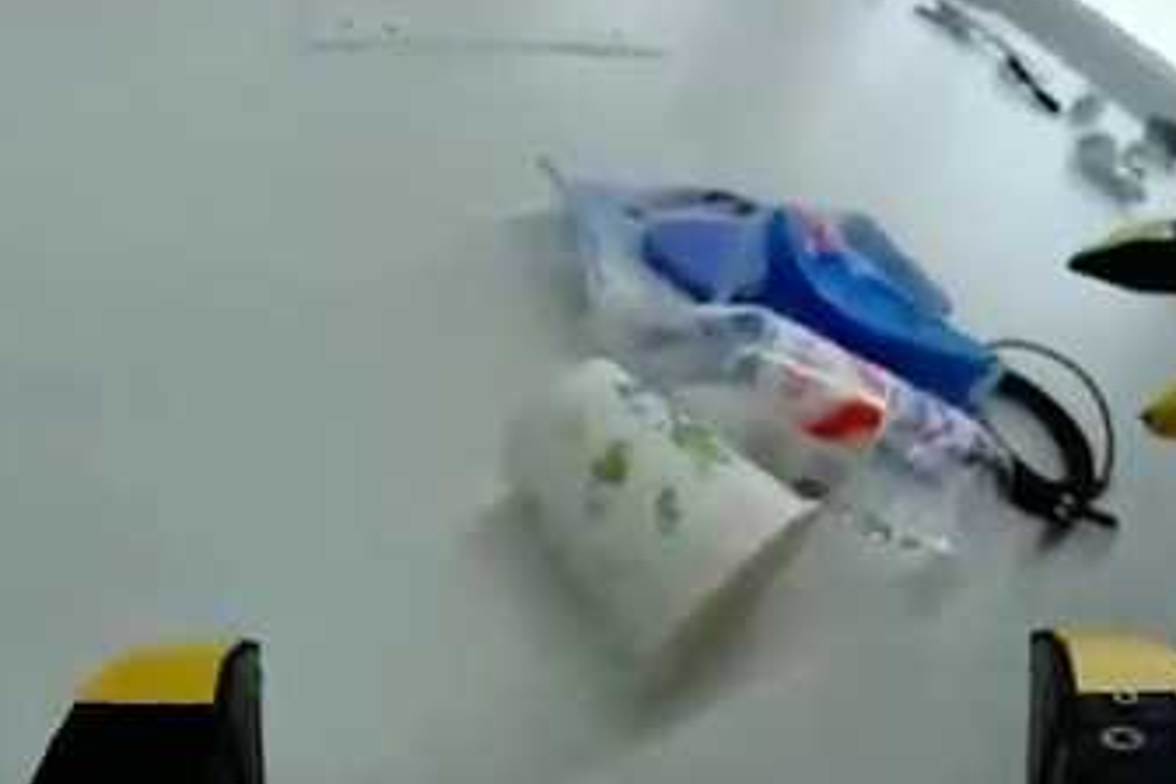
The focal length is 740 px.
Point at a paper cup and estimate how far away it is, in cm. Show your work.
Pixel: (656, 516)
Opposite edges: (566, 573), (709, 429)
Size in the image = √((709 − 566)² + (573 − 429)²) = 203 px
Physical size ≈ 5.8 cm
Depth = focal length × physical size / size in the image = 740 × 5.8 / 203 = 21.1 cm
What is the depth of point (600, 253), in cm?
34.0
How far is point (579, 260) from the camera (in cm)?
32.3
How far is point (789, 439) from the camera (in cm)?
25.1
